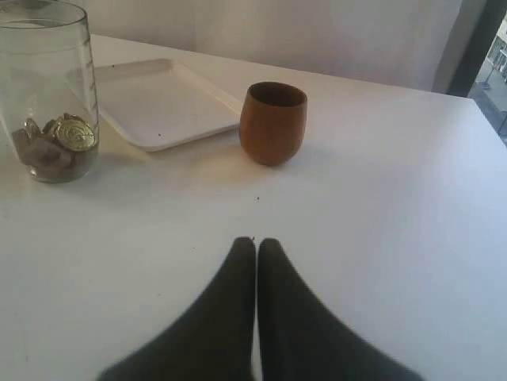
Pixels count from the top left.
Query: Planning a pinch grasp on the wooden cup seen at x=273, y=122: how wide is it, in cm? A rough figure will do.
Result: 7
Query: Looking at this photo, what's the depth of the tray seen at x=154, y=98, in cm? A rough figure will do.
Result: 55
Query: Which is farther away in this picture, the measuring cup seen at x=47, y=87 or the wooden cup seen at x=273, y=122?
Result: wooden cup
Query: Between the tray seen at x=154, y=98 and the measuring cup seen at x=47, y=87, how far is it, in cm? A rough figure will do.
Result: 23
